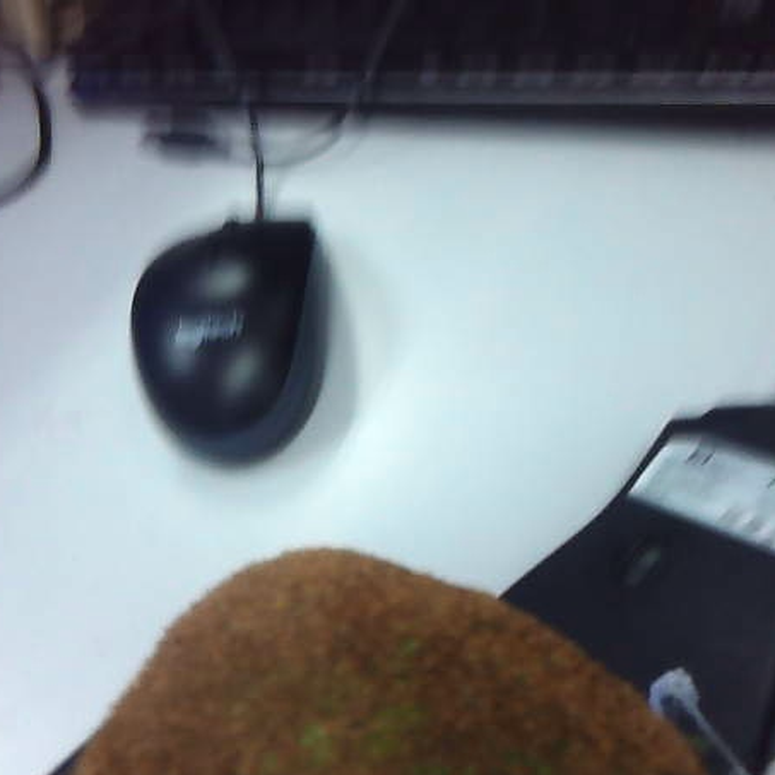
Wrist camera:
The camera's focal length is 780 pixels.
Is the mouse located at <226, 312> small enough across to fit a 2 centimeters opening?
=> no
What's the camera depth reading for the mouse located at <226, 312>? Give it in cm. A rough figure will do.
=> about 24 centimeters
